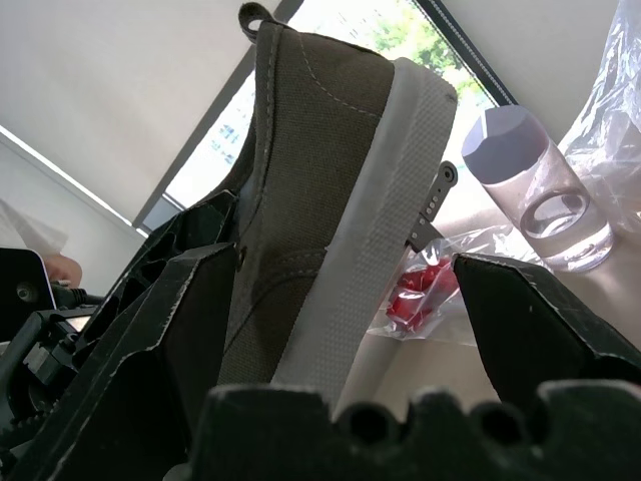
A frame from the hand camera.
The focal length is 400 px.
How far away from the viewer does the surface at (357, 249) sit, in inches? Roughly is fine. The depth is 4 in.
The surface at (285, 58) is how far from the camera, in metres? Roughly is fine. The depth is 0.11 m.
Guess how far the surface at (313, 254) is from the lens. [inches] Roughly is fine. Maybe 4 in.
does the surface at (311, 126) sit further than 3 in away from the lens Yes
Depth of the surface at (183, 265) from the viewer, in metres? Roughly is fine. The camera is 0.08 m from the surface at (183, 265).
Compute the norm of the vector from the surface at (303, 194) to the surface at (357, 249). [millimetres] It comes to 21 mm.
